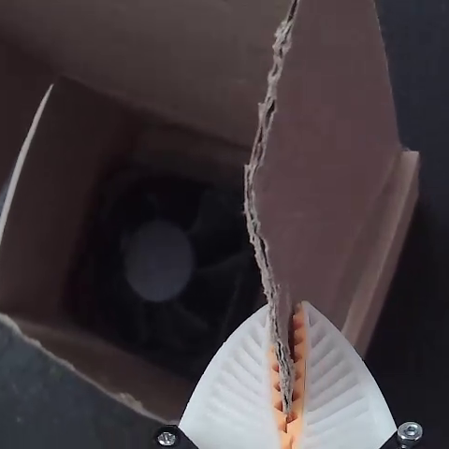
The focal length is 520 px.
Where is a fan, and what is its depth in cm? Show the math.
Location: (175, 275)
Edges: (151, 359), (195, 183)
Apparent size = sqrt((195 - 151)^2 + (359 - 183)^2) = 181 px
Physical size ≈ 9.5 cm
Distance from the camera = focal length * physical size / apparent size = 520 * 9.5 / 181 = 27.3 cm
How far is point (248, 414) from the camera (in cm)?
11.0
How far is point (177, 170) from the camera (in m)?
0.279
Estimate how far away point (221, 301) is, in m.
0.250
